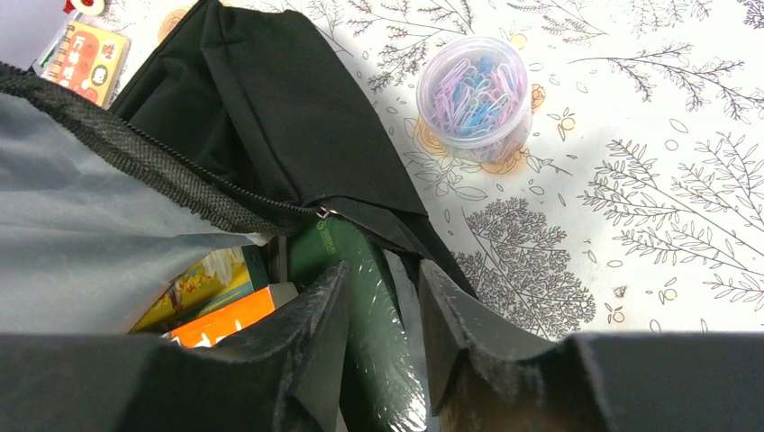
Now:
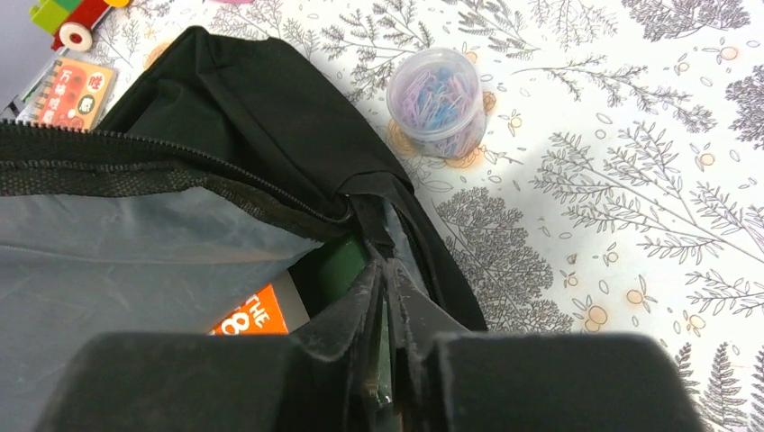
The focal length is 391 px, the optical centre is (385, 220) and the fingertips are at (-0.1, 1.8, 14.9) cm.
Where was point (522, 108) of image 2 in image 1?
[577, 107]
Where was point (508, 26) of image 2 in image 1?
[568, 3]
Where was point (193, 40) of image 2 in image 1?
[204, 11]
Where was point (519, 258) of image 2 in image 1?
[557, 284]
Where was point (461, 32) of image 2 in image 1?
[510, 8]
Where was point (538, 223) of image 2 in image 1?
[583, 246]
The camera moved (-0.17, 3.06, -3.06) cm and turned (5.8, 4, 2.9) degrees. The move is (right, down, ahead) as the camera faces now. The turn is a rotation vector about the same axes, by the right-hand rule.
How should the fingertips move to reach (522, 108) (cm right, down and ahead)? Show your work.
Same point in image 1: (577, 107)
Lens distortion: small
Without the rotation = (577, 107) rotated by (-5.8, -4, -2.9) degrees = (535, 143)
Disparity in y = 143 − 108 = 35 px
Pixels from centre = 143 − 220 = -77 px
Depth = (focal length × move down − pixels from centre × move ahead) / disparity = (391 × 3.06 − (-77) × (-3.06)) / 35 = (1196.46 − 235.62) / 35 = 960.84 / 35 = 27.5 cm
Right of the camera = (x − centre x) × depth / focal length = (522 − 385) × 27.5 / 391 = 9.6 cm
Down from the camera = (y − centre y) × depth / focal length = (108 − 220) × 27.5 / 391 = -7.9 cm
Offset = (right, down, depth) − fingertips = (9.6, -7.9, 27.5) − (-0.1, 1.8, 14.9) = (9.7, -9.7, 12.6) cm
If I closed now, would that point be between the fingertips? no
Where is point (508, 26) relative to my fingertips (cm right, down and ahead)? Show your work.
Same point in image 1: (568, 3)
Lens distortion: small
Without the rotation = (568, 3) rotated by (-5.8, -4, -2.9) degrees = (519, 50)
Disparity in y = 50 − 26 = 24 px
Pixels from centre = 50 − 220 = -170 px
Depth = (focal length × move down − pixels from centre × move ahead) / disparity = (391 × 3.06 − (-170) × (-3.06)) / 24 = (1196.46 − 520.2) / 24 = 676.26 / 24 = 28.2 cm
Right of the camera ≈ 9.0 cm
Down from the camera ≈ -14.1 cm
Offset = (right, down, depth) − fingertips = (9.0, -14.1, 28.2) − (-0.1, 1.8, 14.9) = (9.1, -15.9, 13.3) cm
If I closed now, would that point be between the fingertips? no
